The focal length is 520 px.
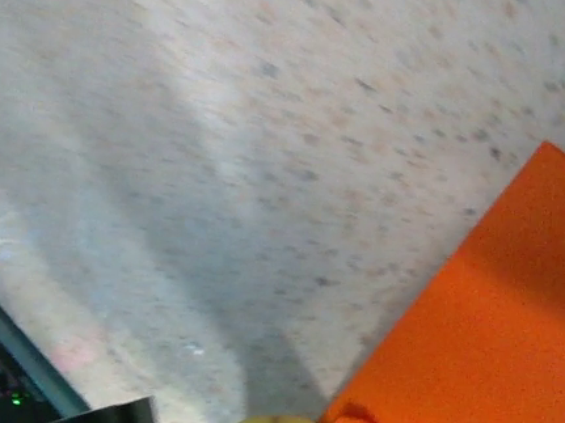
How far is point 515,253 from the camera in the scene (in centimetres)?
12.7

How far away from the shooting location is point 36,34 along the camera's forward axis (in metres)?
0.30

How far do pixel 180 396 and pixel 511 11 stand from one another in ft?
0.76

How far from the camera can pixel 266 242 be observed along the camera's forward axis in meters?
0.20

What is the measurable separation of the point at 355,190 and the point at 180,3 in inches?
4.17

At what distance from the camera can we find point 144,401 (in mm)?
210

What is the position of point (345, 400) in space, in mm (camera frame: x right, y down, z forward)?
(22, 65, 173)

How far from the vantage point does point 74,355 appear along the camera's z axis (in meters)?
0.37

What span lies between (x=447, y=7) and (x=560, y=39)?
2.9 cm

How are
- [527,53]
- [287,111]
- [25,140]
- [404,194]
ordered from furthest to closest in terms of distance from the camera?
[25,140] → [287,111] → [404,194] → [527,53]

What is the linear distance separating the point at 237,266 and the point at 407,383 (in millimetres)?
85

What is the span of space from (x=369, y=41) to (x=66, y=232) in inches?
9.89

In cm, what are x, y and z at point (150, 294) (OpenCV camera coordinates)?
(-7.0, 4.4, 26.7)

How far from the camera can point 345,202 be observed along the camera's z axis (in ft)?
0.54

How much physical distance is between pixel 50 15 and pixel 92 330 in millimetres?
192

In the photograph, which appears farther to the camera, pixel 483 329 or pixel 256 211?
pixel 256 211

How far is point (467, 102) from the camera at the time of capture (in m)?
0.13

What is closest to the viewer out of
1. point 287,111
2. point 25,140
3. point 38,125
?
point 287,111

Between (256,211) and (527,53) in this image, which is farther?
(256,211)

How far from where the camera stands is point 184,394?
262 millimetres

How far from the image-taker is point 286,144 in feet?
0.58

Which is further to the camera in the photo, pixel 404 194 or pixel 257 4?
pixel 257 4

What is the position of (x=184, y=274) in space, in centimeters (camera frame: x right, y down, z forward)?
(-4.6, 3.0, 23.9)
